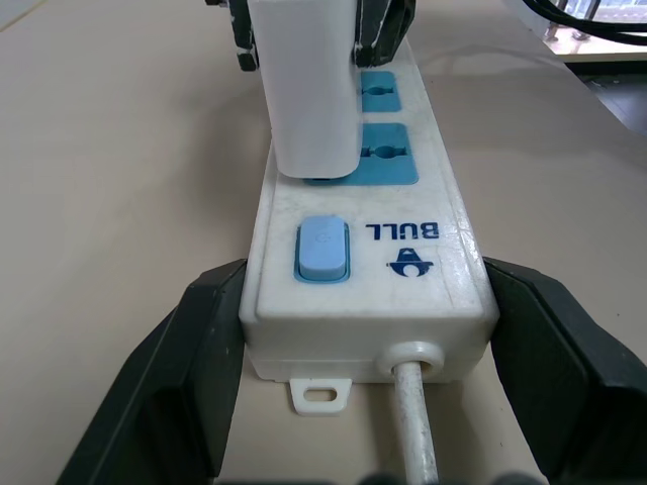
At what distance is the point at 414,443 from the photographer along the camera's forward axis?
81 mm

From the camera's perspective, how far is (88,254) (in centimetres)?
14.0

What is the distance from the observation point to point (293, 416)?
101 millimetres

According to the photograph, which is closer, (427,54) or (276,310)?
(276,310)

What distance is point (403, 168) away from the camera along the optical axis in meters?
0.12

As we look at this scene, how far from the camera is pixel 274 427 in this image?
0.10 m

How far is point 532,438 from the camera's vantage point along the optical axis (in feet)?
0.24

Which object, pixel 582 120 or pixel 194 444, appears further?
pixel 582 120

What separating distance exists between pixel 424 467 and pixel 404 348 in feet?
0.08

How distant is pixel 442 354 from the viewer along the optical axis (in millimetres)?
92

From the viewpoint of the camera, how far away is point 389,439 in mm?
97

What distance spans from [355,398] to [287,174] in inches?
2.51

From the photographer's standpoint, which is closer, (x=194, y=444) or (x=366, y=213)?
(x=194, y=444)

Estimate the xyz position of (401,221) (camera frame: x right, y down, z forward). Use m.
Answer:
(0.020, -0.006, 0.104)

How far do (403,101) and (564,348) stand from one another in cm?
11.1

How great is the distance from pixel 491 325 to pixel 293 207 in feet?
0.19

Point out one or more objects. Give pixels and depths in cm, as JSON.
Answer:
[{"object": "white charger", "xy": [308, 91], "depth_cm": 9.2}]

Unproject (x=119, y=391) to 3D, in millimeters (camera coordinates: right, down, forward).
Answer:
(-32, 23, 61)
